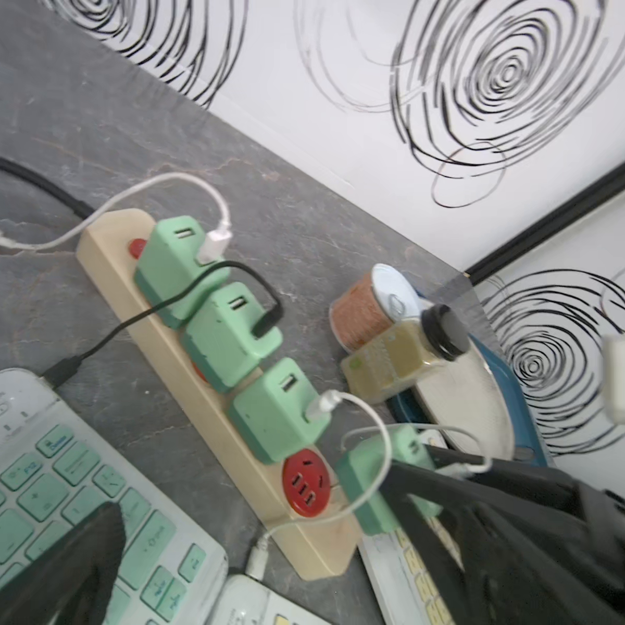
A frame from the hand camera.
Suppose scene points in front of the lens get negative z values. Which object's z is the minimum of the two, the green charger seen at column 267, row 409 or the spice jar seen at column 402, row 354?
=> the spice jar
To bring the green charger toward the spice jar, should the gripper drag it leftward in the image?
=> no
Looking at a see-through print of this image from behind, is the spice jar to the right or left of the green charger?
=> left
